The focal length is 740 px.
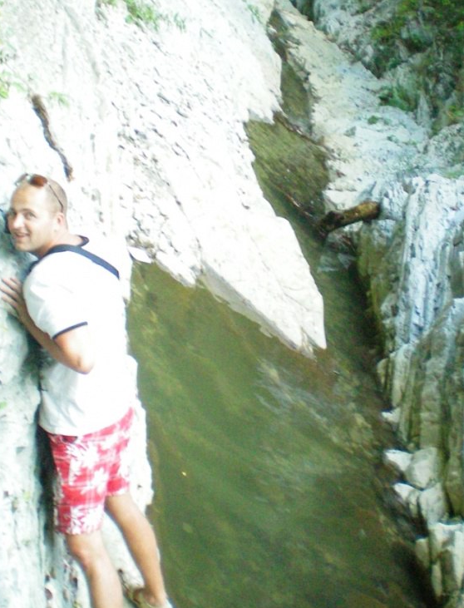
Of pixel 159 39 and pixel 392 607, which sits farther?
pixel 159 39

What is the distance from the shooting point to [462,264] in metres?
8.00

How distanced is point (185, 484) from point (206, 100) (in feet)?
19.4

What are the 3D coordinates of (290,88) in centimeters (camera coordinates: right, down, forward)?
(105, -383, 1318)

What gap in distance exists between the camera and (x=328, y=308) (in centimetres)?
848

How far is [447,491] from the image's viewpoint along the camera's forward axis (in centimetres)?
607

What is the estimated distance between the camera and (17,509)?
9.62 ft

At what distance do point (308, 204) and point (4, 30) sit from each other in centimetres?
634

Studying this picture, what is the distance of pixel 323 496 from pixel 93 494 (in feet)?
9.84

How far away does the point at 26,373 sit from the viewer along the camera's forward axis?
3.06 m

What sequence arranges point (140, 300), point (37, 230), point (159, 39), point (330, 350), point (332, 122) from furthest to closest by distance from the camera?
point (332, 122) → point (159, 39) → point (330, 350) → point (140, 300) → point (37, 230)

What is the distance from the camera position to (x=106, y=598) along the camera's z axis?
3.07 m

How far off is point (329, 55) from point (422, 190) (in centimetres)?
759

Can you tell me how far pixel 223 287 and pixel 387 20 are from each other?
11.1 m

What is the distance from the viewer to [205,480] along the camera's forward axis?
5.09 m

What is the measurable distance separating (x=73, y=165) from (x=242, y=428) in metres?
2.55

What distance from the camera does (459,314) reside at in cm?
732

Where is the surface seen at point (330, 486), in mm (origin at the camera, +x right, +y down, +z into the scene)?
(783, 1447, 5822)

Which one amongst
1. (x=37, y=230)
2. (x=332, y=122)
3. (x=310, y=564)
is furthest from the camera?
(x=332, y=122)

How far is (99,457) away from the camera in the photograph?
301 cm

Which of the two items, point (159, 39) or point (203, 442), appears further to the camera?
point (159, 39)

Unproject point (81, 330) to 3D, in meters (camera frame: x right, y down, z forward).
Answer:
(-0.55, 0.10, 2.75)

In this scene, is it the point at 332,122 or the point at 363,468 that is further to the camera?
the point at 332,122
